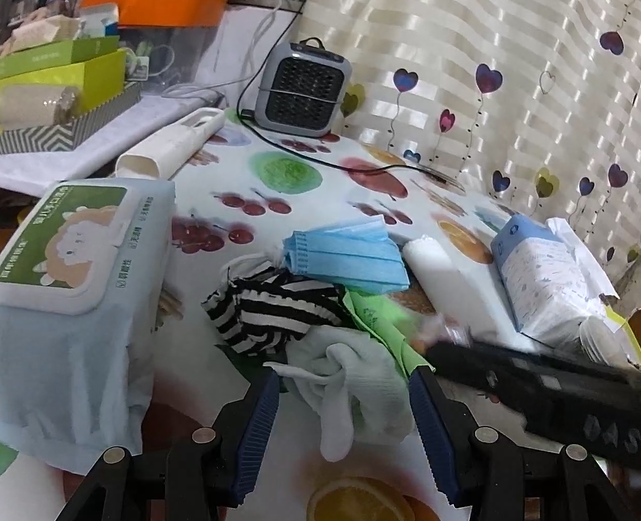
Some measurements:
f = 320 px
Input: Is the surface at column 415, row 122 in front of the surface at column 223, row 179, as seen from the camera? (yes/no)
Output: No
Input: Which one is closer to the lens, the surface at column 153, row 422 or the surface at column 91, row 288, in this image? Answer in a sentence.
Output: Measured from the camera, the closer of the surface at column 153, row 422 and the surface at column 91, row 288 is the surface at column 91, row 288.
Input: Which one is more distant from the lens: the surface at column 549, row 342 or the surface at column 491, row 78? Answer in a sentence.
Output: Of the two, the surface at column 549, row 342 and the surface at column 491, row 78, the farther is the surface at column 491, row 78.
Input: If you measured straight from the surface at column 415, row 122 to the surface at column 91, row 288 with a ruler, what would you get, in inches? No need to be exact. Answer in a sentence.
Output: The 3D distance between the surface at column 415, row 122 and the surface at column 91, row 288 comes to 23 in.
Input: How far back from the lens is the surface at column 504, row 210, in inches? No need to be exact. Answer in a sentence.
Output: The range from the camera to the surface at column 504, row 210 is 19 in.
Input: What is the Euclidean distance between the surface at column 223, row 179 and the surface at column 491, row 78, in inches? No need to be exact. Answer in a sentence.
Output: The estimated distance from the surface at column 491, row 78 to the surface at column 223, row 179 is 23 in.
Input: How far off is the surface at column 504, row 210 from the surface at column 153, row 422, in inches? No need to be exact. Answer in a sentence.
Output: The distance of the surface at column 153, row 422 from the surface at column 504, row 210 is about 23 in.
